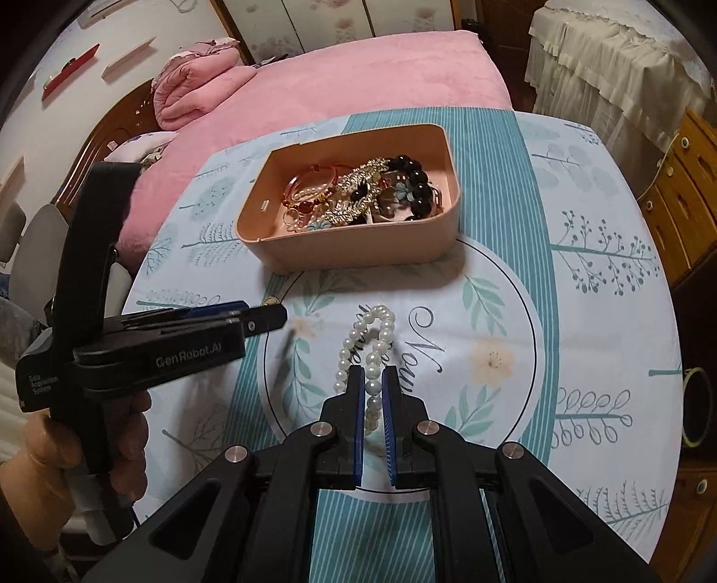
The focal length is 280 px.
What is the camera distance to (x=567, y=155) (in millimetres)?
217

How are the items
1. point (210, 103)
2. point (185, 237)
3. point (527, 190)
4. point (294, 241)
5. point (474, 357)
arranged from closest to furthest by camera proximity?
point (474, 357) → point (294, 241) → point (527, 190) → point (185, 237) → point (210, 103)

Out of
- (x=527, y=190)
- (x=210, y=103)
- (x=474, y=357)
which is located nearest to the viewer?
(x=474, y=357)

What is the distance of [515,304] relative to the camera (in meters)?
0.172

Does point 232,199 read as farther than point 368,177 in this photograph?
Yes

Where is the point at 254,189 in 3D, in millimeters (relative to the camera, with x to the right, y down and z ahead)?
(-108, -110, 221)

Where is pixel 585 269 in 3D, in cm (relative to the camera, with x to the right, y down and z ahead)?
(17.0, -3.1, 16.7)

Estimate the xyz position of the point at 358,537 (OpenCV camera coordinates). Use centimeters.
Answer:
(-0.8, 14.7, 13.2)

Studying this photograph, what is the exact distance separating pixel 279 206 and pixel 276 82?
1.301 metres

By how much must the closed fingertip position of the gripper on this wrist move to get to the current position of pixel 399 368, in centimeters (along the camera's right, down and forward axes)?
(1.7, 0.2, 4.5)

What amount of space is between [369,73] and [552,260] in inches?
38.32

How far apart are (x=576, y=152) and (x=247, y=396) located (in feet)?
1.394

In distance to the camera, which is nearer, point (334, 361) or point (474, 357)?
point (474, 357)

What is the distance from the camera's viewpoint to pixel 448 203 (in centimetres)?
21.7

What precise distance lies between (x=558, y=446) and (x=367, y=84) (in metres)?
0.963

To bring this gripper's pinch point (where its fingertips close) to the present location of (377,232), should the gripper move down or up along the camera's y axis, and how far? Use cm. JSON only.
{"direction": "up", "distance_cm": 8.6}

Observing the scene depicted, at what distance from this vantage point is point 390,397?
0.323ft

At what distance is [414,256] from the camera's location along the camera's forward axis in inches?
7.69

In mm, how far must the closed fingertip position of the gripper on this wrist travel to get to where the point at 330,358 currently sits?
66

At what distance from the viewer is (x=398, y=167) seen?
8.38 inches

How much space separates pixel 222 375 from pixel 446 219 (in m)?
0.210

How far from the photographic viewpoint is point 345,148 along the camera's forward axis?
9.40 inches

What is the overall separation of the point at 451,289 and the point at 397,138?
156 mm

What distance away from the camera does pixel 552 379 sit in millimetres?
145

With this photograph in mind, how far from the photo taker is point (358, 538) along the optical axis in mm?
132

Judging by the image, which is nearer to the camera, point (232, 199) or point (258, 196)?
point (258, 196)

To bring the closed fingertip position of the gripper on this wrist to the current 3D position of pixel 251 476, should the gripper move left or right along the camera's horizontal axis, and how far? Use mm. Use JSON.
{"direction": "left", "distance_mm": 34}
